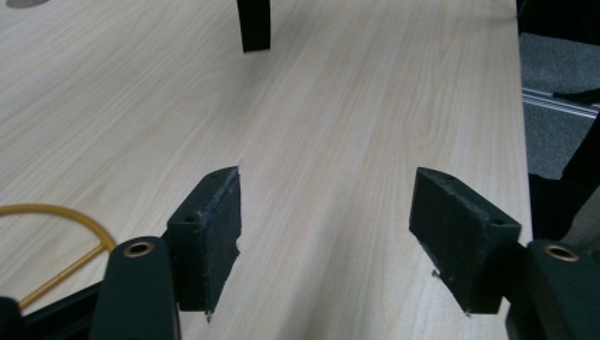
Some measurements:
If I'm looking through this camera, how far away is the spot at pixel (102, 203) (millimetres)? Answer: 190
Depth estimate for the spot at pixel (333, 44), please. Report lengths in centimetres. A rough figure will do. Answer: 29
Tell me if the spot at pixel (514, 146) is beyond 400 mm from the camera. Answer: no
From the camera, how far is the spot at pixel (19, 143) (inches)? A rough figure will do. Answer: 9
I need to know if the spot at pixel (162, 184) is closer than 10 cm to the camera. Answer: no
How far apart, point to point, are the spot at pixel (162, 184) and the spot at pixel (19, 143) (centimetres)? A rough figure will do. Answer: 12
